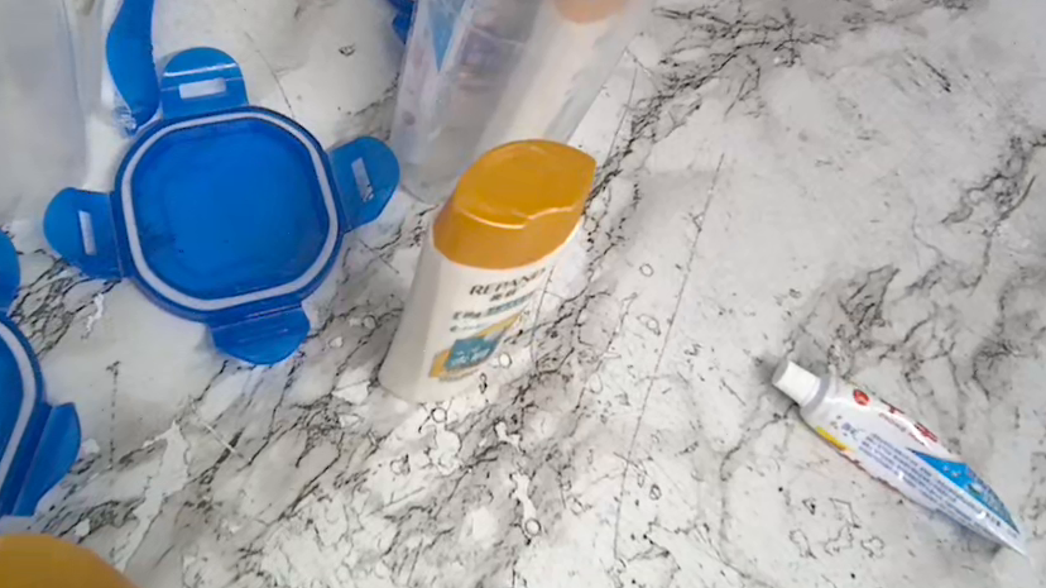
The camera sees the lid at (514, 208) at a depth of 20 cm.
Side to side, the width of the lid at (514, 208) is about 3 cm.
